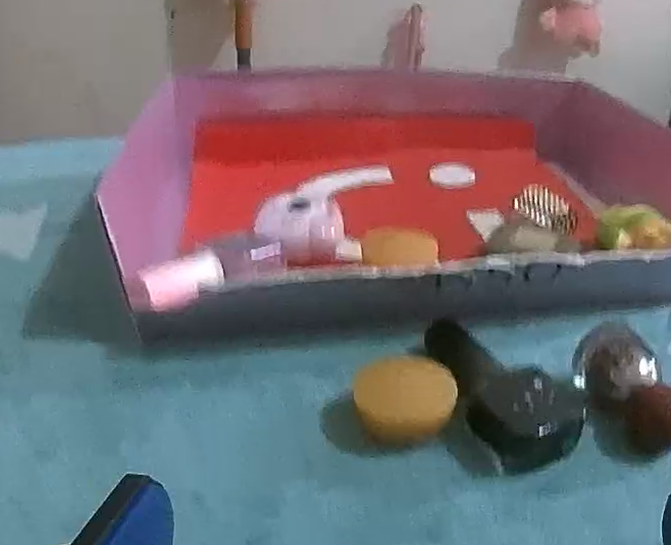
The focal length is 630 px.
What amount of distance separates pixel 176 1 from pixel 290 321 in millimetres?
1217

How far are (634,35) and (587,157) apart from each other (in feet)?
3.981

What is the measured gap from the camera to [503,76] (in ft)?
1.467

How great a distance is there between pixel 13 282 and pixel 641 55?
1.573 metres

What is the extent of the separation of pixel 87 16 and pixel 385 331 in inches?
50.34

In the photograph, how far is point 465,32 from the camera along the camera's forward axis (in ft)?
4.463

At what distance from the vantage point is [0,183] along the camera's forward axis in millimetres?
426

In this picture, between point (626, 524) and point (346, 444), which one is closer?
point (626, 524)

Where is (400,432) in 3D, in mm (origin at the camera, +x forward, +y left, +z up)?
(206, -21, -54)

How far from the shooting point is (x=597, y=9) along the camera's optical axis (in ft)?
4.190

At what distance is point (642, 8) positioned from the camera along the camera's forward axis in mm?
1358

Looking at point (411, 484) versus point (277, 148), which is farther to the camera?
point (277, 148)

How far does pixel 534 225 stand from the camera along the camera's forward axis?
12.90 inches

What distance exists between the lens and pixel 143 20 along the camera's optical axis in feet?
4.163

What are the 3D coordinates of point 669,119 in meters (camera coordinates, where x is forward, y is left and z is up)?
(1.521, -0.904, 0.435)

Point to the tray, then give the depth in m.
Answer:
(420,290), 0.257 m

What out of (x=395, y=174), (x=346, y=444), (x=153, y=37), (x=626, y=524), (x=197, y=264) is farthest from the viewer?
(x=153, y=37)

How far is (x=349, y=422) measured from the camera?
22.5 centimetres
